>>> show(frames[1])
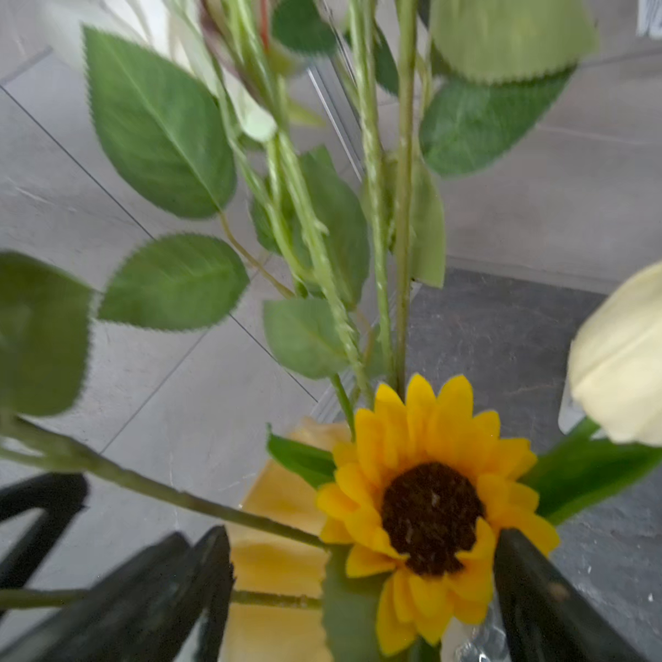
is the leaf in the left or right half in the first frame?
left
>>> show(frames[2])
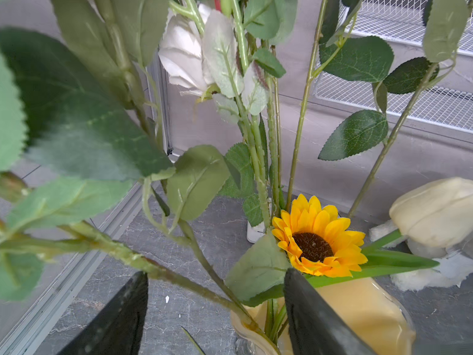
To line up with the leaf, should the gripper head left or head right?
right
